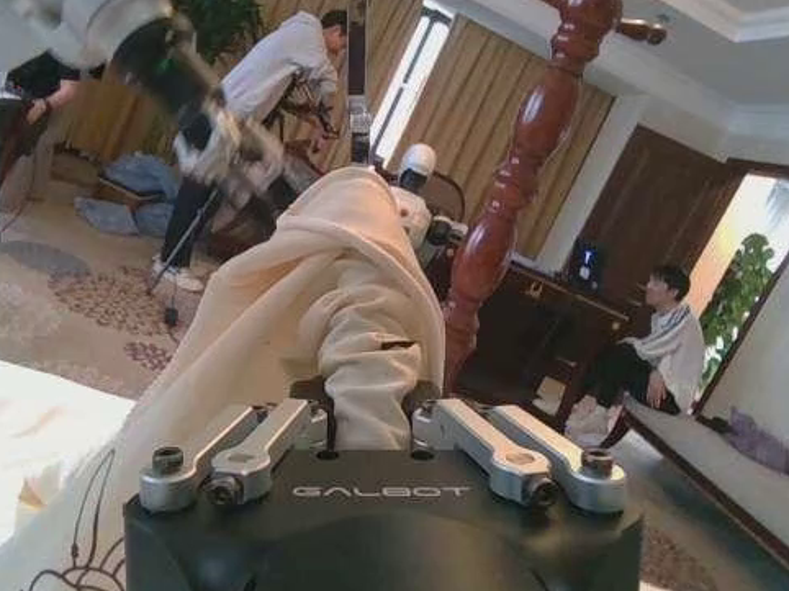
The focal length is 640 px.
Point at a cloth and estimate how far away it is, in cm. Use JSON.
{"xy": [675, 347], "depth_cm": 345.8}
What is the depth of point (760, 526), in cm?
274.9
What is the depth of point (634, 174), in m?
4.66
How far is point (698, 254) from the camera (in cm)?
471.7
